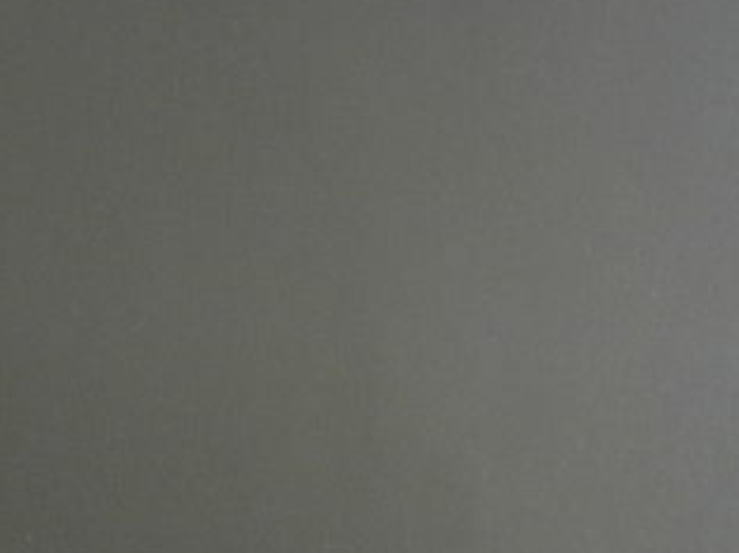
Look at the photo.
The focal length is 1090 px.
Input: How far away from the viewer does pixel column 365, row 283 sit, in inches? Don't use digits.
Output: nine inches
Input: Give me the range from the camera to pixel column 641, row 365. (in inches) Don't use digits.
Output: nine inches
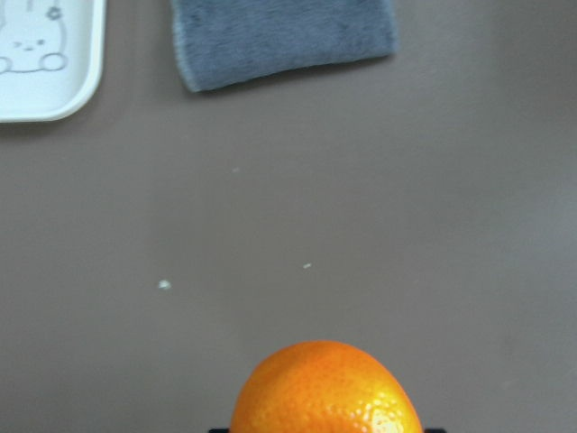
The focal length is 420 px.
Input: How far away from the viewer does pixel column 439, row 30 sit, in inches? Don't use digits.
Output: nine inches
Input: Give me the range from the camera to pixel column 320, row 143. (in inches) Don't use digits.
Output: nine inches
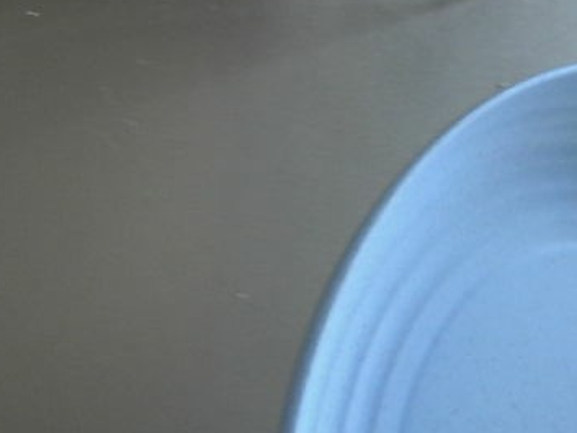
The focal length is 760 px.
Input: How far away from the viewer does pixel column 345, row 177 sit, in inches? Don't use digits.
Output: twelve inches
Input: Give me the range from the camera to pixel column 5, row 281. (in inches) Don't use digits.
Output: nine inches
